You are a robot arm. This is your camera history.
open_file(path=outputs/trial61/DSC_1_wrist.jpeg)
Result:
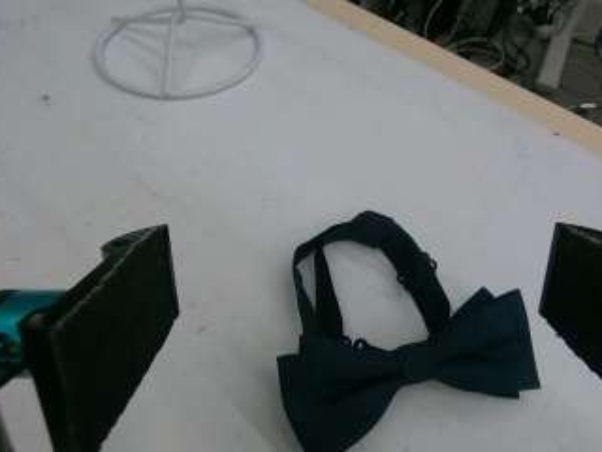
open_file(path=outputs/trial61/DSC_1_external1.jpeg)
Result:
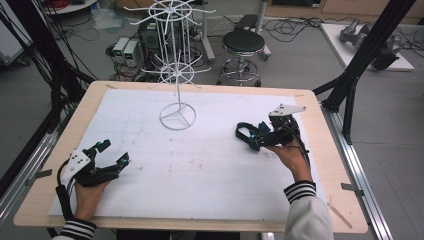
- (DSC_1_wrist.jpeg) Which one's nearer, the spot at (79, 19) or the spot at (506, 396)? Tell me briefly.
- The nearer one is the spot at (506, 396).
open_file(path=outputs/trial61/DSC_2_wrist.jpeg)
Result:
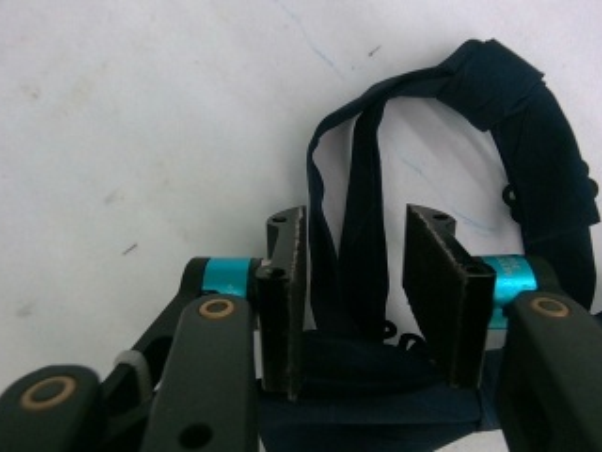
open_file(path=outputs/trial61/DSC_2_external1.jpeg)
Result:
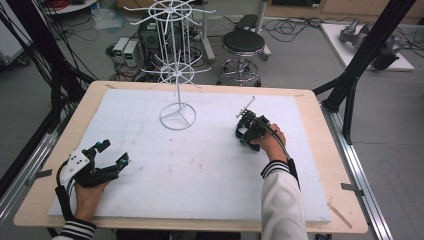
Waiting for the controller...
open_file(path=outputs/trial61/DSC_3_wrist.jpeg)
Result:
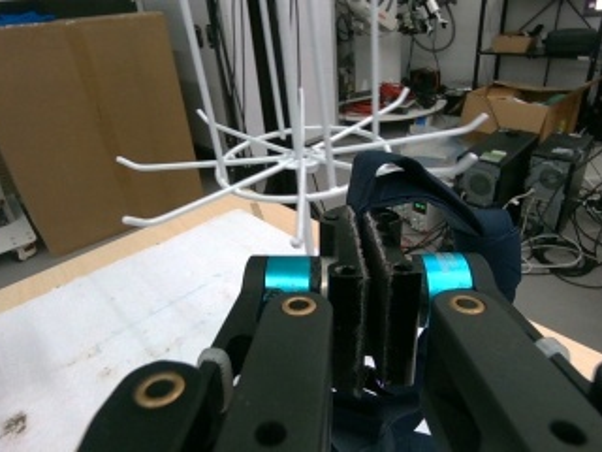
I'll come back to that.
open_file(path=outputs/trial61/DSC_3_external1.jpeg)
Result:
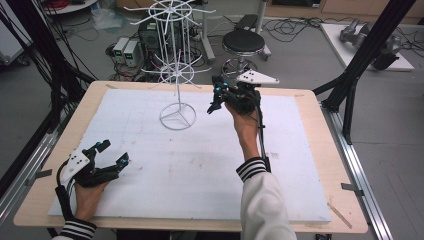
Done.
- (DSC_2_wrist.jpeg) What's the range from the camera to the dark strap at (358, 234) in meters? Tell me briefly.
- About 0.097 meters.
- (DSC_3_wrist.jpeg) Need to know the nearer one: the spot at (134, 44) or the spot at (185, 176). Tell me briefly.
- The nearer one is the spot at (134, 44).
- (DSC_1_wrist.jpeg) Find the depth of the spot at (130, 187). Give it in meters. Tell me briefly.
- 0.258 meters from the camera.
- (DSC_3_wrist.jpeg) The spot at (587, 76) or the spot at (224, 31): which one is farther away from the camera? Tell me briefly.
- I'd go with the spot at (587, 76).
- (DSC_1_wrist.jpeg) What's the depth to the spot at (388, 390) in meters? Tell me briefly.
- 0.172 meters from the camera.
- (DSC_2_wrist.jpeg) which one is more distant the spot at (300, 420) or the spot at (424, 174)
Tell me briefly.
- The spot at (424, 174) is the more distant one.
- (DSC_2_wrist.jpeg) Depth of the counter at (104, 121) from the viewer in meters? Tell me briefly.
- Maybe 0.115 meters.
